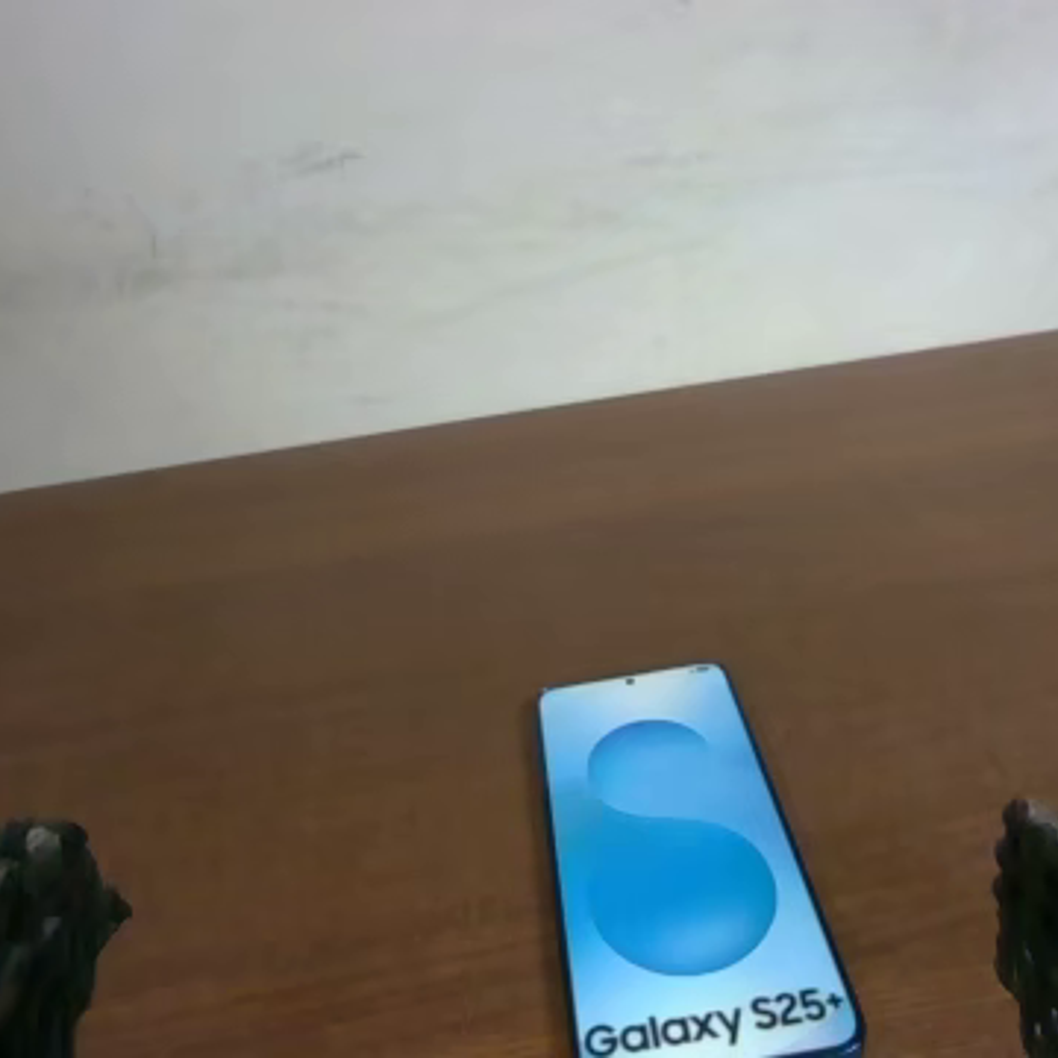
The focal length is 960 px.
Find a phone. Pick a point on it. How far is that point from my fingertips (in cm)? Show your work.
Where the fingertips would meet: pixel (547, 869), depth ≈ 9.5 cm
Phone: pixel (703, 959), depth ≈ 26.9 cm
Forward = object depth - fingertip depth = 26.9 - 9.5 = 17.4 cm
Right of the fingertips ≈ 4.2 cm
Down from the fingertips ≈ 8.8 cm
Straight-line distance = sqrt(forward^2 + right^2 + down^2) = sqrt(17.4^2 + 4.2^2 + 8.8^2) = 19.9 cm
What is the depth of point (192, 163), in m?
0.543
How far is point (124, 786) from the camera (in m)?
0.368
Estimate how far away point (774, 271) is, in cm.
60.9
